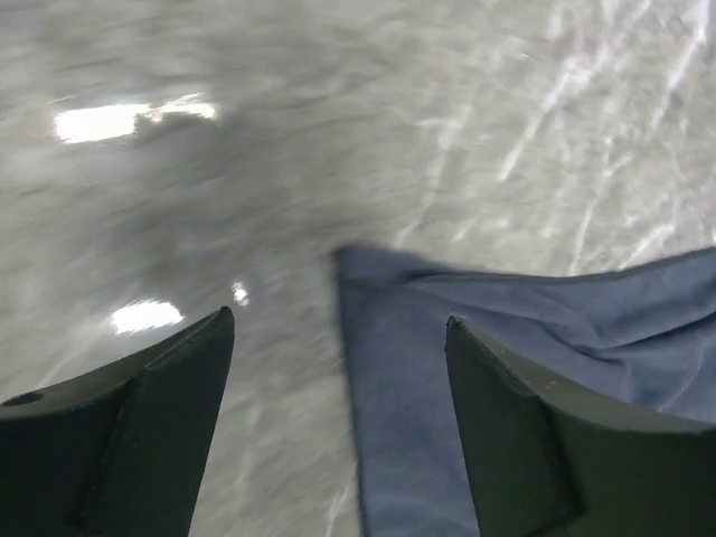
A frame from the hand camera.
(1) Find the distance between the spot at pixel [283, 416] and the camera. In m, please.
Solution: around 0.247 m
(2) Find the distance between the spot at pixel [465, 187] and the camera. In m, please.
Solution: around 0.250 m
(3) Find the distance between the spot at pixel [124, 253] and the camera. In m, please.
Solution: around 0.195 m
(4) Find the distance between the spot at pixel [129, 50] and the camera. In m, please.
Solution: around 0.175 m
(5) Find the distance between the spot at pixel [657, 132] and the camera. In m, please.
Solution: around 0.294 m
(6) Find the distance between the spot at pixel [464, 396] and the camera. In m, please.
Solution: around 0.125 m
(7) Let me know the depth of the spot at pixel [473, 205]. In m, please.
Solution: around 0.256 m
(8) In three-dimensional space, how far apart are the spot at pixel [124, 253] and the spot at pixel [465, 187] (m)?
Solution: around 0.180 m
